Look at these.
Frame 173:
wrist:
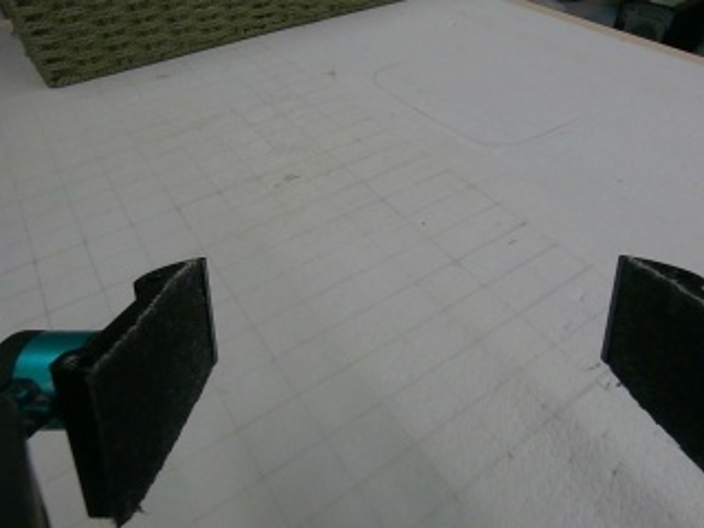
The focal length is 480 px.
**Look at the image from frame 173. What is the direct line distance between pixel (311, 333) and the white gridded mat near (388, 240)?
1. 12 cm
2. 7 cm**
2

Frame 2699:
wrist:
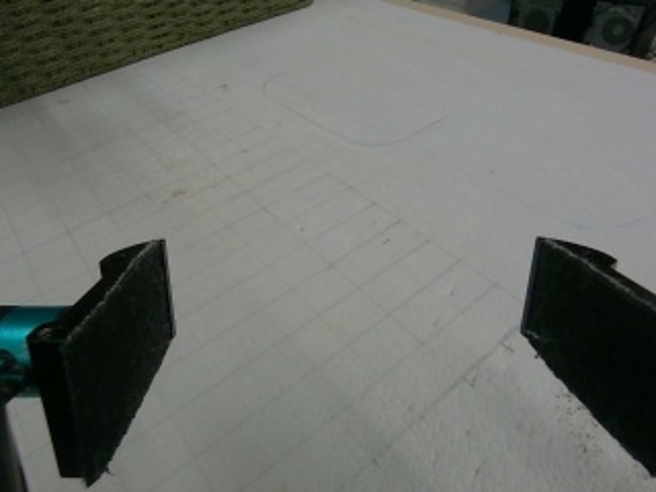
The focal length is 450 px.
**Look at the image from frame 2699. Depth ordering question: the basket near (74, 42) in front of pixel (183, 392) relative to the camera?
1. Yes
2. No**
2

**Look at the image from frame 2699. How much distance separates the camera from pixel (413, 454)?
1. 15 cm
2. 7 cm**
1

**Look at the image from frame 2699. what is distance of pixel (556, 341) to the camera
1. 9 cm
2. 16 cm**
1

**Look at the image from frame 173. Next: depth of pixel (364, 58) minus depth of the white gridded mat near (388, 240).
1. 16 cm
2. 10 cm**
1

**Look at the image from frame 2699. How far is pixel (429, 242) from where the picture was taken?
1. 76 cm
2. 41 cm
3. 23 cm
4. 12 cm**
3

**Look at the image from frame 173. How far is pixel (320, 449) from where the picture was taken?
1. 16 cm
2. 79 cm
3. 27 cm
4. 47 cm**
1

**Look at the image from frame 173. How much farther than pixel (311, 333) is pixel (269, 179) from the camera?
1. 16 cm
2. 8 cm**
2

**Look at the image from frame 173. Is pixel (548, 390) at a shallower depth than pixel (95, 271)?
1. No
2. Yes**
2

